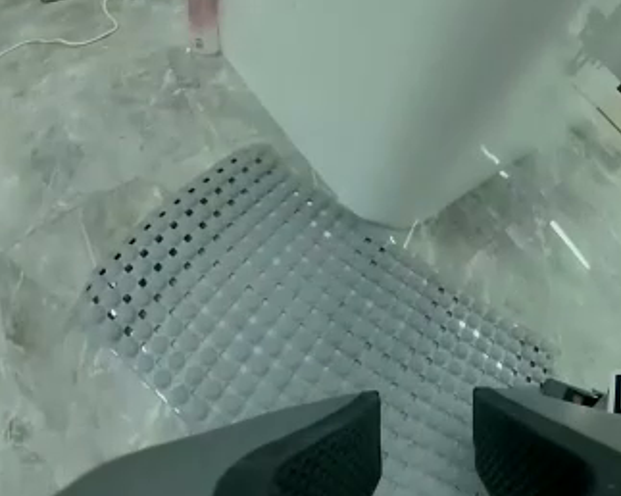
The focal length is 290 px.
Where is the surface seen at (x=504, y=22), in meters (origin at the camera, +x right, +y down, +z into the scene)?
(0.155, -0.211, 0.182)

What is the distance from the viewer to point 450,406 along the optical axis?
0.33 meters

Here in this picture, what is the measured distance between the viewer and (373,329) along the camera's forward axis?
0.39m

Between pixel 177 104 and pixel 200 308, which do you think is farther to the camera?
pixel 177 104

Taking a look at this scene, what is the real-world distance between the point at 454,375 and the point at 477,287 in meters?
0.16

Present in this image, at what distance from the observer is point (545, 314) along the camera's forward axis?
406 mm

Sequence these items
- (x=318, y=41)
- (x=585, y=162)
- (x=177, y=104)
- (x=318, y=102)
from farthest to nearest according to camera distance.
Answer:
(x=585, y=162) > (x=177, y=104) > (x=318, y=102) > (x=318, y=41)

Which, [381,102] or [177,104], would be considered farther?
[177,104]

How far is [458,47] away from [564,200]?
650 mm

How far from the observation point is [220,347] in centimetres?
36.6

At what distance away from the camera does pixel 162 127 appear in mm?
541

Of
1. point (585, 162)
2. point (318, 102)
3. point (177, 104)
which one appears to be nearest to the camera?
point (318, 102)

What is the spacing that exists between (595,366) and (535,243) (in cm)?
29.2

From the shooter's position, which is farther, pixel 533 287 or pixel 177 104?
pixel 177 104

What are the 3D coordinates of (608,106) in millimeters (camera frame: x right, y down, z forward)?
(1706, -925, 1035)

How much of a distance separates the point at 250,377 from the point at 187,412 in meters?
0.09

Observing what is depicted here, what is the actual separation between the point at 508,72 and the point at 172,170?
0.51 m

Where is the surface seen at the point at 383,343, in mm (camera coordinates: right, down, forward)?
(94, 131, 377)

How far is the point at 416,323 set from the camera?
39.1cm

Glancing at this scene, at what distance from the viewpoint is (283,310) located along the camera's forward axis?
1.289 ft

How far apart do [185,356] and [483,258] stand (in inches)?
19.22

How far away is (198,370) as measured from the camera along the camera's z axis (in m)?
0.35

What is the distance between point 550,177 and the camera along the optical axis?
61.5 cm
